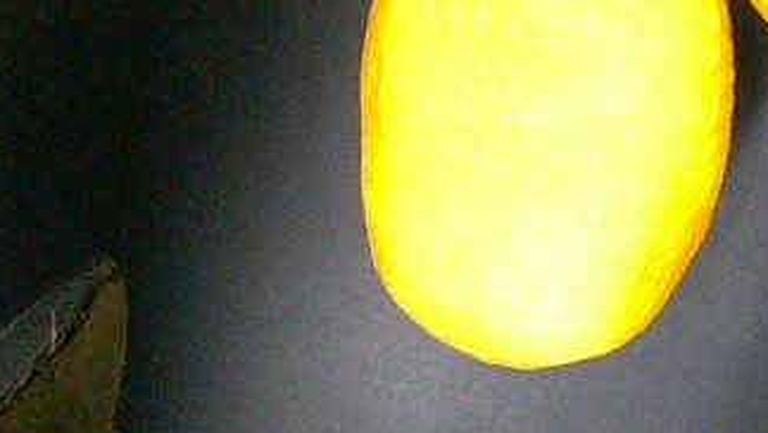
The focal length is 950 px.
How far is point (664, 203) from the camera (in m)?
0.126
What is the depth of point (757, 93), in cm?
16.3
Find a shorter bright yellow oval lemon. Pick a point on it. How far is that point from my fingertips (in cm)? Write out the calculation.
Where the fingertips would meet: pixel (510, 300), depth ≈ 10.0 cm
Shorter bright yellow oval lemon: pixel (548, 51), depth ≈ 11.9 cm
Ahead = object depth - fingertip depth = 11.9 - 10.0 = 1.9 cm
Right of the fingertips ≈ 0.6 cm
Down from the fingertips ≈ -2.7 cm
Distance = √(ahead² + right² + down²) = √(1.9² + 0.6² + (-2.7)²) = 3.4 cm
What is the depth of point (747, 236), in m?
0.169
